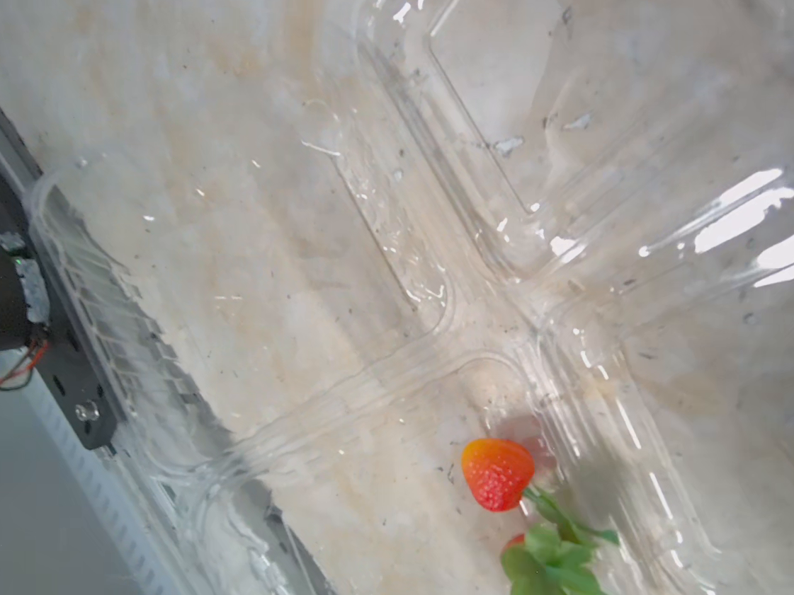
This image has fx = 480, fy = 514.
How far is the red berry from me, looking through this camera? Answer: approx. 14.8 cm
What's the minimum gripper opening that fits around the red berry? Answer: approx. 2.2 cm
